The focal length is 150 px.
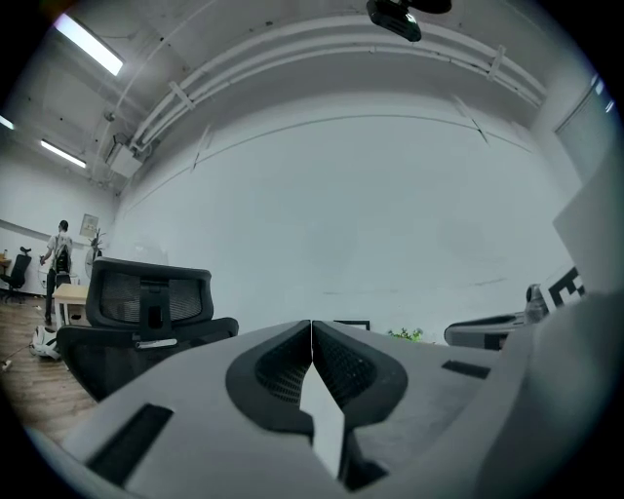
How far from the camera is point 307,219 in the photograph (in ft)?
2.319

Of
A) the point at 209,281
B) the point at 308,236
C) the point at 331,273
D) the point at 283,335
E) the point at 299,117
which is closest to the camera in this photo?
the point at 283,335

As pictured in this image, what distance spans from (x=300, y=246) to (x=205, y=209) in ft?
2.641

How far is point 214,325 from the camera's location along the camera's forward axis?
0.350 m

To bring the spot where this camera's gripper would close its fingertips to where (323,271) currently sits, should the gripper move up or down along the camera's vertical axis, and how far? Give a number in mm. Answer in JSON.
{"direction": "down", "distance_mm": 43}

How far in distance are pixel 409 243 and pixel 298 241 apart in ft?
1.664

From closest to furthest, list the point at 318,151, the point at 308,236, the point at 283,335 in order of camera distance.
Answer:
the point at 283,335 → the point at 308,236 → the point at 318,151

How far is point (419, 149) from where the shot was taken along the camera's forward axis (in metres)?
0.639

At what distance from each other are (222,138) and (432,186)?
1.714 metres

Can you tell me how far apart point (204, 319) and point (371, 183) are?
2.833 ft

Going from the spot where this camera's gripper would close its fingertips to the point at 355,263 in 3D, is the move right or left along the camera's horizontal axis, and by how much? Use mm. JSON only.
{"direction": "right", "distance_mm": 184}

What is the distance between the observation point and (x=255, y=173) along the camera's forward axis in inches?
33.67

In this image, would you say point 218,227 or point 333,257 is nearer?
point 333,257

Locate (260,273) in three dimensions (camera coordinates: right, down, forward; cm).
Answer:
(-24.9, 11.9, 70.9)

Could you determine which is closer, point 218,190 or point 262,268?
point 262,268

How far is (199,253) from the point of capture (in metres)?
0.848

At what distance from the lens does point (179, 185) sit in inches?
43.86

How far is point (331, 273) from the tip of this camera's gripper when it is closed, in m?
0.530

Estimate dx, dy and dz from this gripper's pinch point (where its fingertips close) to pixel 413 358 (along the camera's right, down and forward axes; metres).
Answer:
(0.041, -0.002, -0.058)

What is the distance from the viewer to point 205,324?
0.324 meters

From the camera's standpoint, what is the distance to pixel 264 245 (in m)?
0.735

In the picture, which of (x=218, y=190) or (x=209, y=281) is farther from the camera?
(x=218, y=190)

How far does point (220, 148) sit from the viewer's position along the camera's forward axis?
1042 millimetres

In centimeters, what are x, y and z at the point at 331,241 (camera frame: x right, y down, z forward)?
(9.6, -3.8, 65.8)

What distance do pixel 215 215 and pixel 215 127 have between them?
1.315m

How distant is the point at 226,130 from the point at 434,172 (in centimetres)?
178.5

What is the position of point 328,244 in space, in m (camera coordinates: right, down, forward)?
(0.078, -0.025, 0.660)
